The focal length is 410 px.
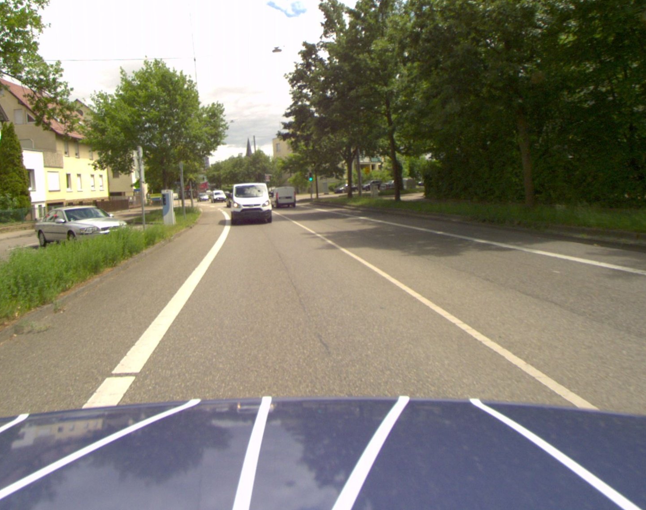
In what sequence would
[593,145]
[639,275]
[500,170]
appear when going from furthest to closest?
[500,170]
[593,145]
[639,275]

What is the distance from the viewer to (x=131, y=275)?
321 inches

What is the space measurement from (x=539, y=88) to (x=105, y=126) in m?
20.4

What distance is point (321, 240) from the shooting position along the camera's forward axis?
43.9 ft

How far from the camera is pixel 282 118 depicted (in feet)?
119

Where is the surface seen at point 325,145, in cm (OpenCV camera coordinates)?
(6, -989, 3622)

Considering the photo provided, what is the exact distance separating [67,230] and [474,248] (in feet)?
40.4

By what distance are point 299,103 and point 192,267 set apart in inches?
1194

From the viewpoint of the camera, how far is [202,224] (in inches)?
814

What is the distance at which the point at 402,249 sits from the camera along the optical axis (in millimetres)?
11271

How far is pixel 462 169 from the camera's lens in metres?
25.3

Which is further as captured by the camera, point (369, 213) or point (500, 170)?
point (369, 213)

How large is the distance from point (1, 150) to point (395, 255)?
26410 mm

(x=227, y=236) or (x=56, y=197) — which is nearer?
(x=227, y=236)

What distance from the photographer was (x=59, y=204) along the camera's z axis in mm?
31210

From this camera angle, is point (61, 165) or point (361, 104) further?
point (61, 165)

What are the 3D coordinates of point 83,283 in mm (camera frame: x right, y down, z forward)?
(-4142, 519, 6635)

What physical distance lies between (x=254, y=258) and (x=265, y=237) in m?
4.75

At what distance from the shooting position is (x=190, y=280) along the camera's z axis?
765 centimetres

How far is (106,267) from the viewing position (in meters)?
7.65

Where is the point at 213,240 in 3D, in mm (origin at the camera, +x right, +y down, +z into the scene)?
(-3899, -496, 13805)

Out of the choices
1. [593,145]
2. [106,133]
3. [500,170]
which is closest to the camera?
[593,145]

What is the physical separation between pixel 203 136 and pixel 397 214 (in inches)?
506
